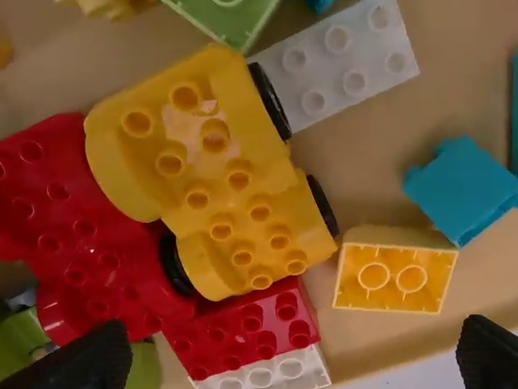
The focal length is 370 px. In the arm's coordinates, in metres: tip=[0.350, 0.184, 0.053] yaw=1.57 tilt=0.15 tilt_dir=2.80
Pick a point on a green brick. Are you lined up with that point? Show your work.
Green brick: at (232, 17)
Spot straight below the gripper: (288, 250)
Gap right in the image ~ -0.016 m
Gap up in the image ~ 0.083 m
Image right, in the arm's axes = (cos(yaw), sin(yaw)) = (cos(1.57), sin(1.57)) = (0.001, 1.000)
Image up, in the arm's axes = (-sin(yaw), cos(yaw)) = (-1.000, 0.001)
Move = gap right * image right + gap up * image up = -0.016 * (0.001, 1.000) + 0.083 * (-1.000, 0.001) = (-0.083, -0.016) m
New position = tip + move = (0.350, 0.184) + (-0.083, -0.016) = (0.267, 0.168) m
Distance to move = sqrt((-0.083)**2 + (-0.016)**2) = 0.085 m
Lined up (within 0.02 m)? 0.085 >= 0.02, so no
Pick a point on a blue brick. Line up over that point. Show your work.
Blue brick: at (465, 191)
Spot straight below the gripper: (288, 250)
Gap right in the image ~ 0.068 m
Gap up in the image ~ 0.022 m
Image right, in the arm's axes = (cos(yaw), sin(yaw)) = (cos(1.57), sin(1.57)) = (0.001, 1.000)
Image up, in the arm's axes = (-sin(yaw), cos(yaw)) = (-1.000, 0.001)
Move = gap right * image right + gap up * image up = 0.068 * (0.001, 1.000) + 0.022 * (-1.000, 0.001) = (-0.022, 0.068) m
New position = tip + move = (0.350, 0.184) + (-0.022, 0.068) = (0.328, 0.252) m
Distance to move = sqrt((-0.022)**2 + 0.068**2) = 0.071 m
Lined up already (within 0.02 m)? 0.071 >= 0.02, so no
